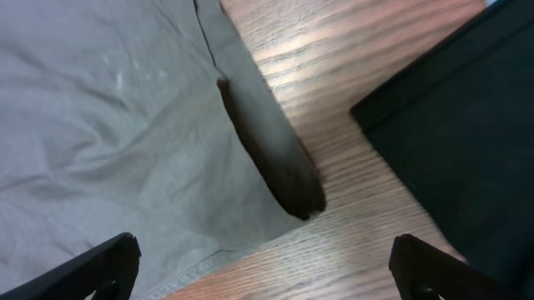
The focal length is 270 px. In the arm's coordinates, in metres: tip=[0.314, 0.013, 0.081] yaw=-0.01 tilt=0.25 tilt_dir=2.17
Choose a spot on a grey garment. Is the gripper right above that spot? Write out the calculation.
Grey garment: pixel (125, 158)
Going straight down, the gripper lands at: (284, 171)
Gap right in the image ≈ -0.117 m
Gap up in the image ≈ 0.003 m
Image right, in the arm's axes = (cos(yaw), sin(yaw)) = (cos(-0.01), sin(-0.01)) = (1.000, -0.010)
Image up, in the arm's axes = (-sin(yaw), cos(yaw)) = (0.010, 1.000)
Move = gap right × image right + gap up × image up = -0.117 × (1.000, -0.010) + 0.003 × (0.010, 1.000) = (-0.117, 0.004) m
Target = tip + move = (0.314, 0.013) + (-0.117, 0.004) = (0.197, 0.017) m
Length of the move = √((-0.117)² + 0.004²) = 0.117 m
Lined up (within 0.02 m)? 0.117 ≥ 0.02, so no
